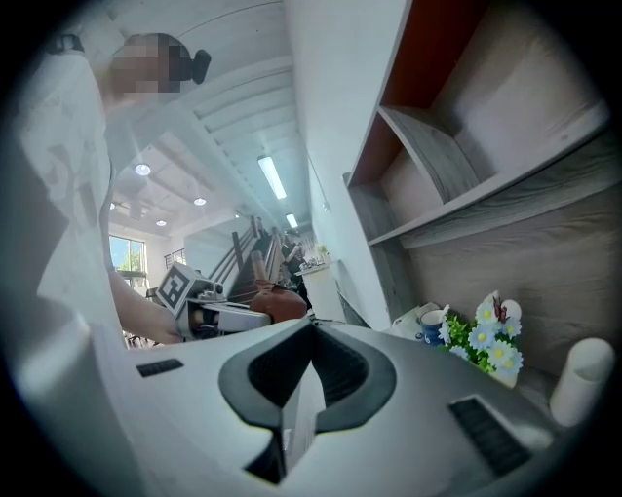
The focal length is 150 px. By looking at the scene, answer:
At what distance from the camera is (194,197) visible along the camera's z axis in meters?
2.488

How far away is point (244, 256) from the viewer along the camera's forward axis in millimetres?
3586

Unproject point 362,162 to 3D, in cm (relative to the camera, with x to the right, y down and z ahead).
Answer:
(14.2, -23.8, 35.8)

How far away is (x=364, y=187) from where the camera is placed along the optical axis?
0.490 metres

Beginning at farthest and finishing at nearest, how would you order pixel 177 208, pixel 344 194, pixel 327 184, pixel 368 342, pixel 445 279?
pixel 177 208
pixel 327 184
pixel 344 194
pixel 445 279
pixel 368 342

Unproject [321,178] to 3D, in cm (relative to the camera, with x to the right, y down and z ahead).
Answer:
(11.3, -76.6, 151.5)

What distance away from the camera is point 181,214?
276.9 centimetres

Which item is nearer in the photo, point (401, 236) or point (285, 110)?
point (401, 236)

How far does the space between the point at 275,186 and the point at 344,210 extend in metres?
1.818

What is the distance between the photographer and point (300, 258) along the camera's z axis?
254.3cm

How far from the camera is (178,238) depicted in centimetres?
295.2

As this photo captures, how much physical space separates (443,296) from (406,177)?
35.6 centimetres

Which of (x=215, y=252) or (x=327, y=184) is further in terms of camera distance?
(x=215, y=252)

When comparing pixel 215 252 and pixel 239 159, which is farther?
pixel 215 252

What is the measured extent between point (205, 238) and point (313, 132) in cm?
345.2

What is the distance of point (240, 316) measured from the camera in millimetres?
185

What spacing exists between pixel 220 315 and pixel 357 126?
0.746 m

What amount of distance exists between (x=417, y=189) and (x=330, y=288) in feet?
4.334

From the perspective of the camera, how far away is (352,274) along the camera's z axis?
4.720 feet

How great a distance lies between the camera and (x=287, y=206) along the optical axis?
3778 millimetres

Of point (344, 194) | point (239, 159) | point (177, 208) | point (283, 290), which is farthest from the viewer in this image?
point (177, 208)

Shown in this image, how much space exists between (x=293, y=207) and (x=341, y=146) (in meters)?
3.292

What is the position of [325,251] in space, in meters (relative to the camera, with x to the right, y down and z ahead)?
(0.214, 0.052, 2.214)
